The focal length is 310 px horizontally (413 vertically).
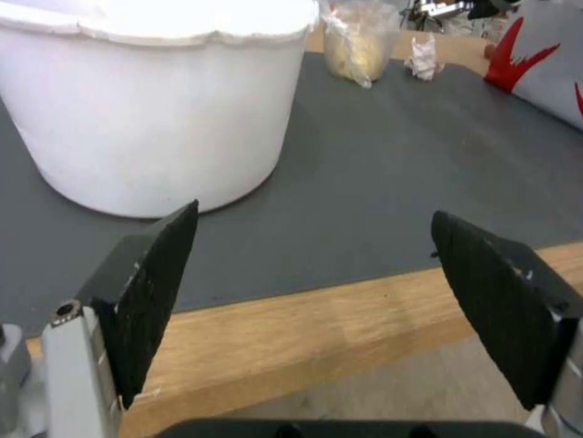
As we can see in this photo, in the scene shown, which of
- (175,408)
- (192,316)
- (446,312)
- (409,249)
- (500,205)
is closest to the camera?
(175,408)

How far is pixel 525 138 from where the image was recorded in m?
0.393

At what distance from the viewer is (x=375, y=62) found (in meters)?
0.429

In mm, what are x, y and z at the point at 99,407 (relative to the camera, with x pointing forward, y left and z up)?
(59, 38, -28)

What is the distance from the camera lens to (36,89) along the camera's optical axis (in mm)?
143

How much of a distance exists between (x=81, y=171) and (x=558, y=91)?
595mm

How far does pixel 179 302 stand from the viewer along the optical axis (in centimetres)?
16.3

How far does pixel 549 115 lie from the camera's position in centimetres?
47.4

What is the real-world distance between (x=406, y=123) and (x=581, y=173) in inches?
7.68

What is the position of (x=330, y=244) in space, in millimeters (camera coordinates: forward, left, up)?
(209, -27, -13)

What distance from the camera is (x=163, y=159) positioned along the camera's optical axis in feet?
0.561

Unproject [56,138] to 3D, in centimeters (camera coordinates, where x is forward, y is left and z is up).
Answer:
(16.0, 12.5, 3.2)

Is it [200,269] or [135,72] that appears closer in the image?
[135,72]

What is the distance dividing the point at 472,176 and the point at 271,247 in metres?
0.225

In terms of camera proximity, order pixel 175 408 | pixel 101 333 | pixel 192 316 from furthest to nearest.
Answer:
1. pixel 192 316
2. pixel 175 408
3. pixel 101 333

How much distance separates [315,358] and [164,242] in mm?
90

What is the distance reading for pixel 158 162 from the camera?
0.171m

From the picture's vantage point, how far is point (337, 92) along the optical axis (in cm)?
40.6

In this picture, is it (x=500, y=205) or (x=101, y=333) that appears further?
(x=500, y=205)

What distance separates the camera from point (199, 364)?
0.142 m

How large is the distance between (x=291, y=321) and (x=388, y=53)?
38.9 cm

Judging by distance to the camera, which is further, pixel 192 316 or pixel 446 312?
pixel 446 312

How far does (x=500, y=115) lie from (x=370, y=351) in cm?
41.1
